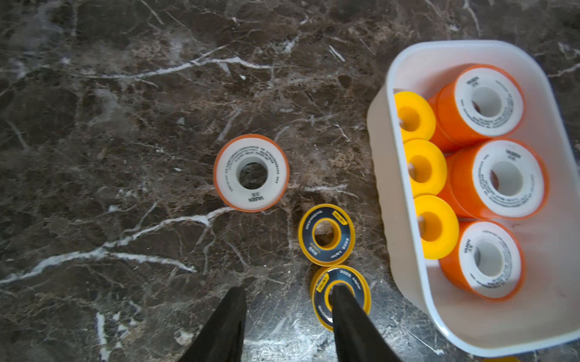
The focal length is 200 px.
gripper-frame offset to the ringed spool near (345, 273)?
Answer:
Right: 5.5 centimeters / down: 7.5 centimeters / forward: 7.4 centimeters.
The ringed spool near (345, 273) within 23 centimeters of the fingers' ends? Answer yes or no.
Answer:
Yes.
